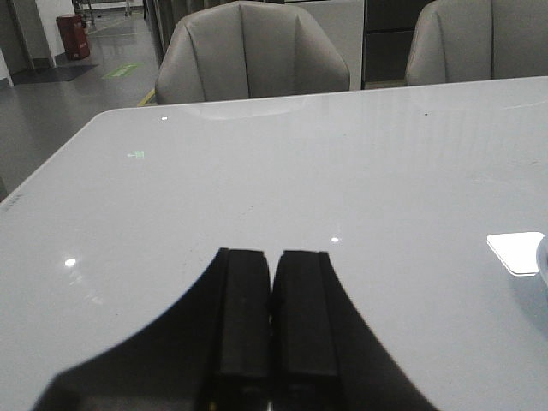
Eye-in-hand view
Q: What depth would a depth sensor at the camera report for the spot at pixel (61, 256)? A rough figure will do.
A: It's roughly 0.43 m from the lens.
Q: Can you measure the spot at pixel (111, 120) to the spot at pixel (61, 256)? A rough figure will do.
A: I get 0.45 m.
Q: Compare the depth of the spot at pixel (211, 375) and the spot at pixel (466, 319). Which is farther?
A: It's the spot at pixel (466, 319).
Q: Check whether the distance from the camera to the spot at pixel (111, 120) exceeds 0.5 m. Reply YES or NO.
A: YES
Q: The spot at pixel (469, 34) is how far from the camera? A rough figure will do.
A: The camera is 1.02 m from the spot at pixel (469, 34).
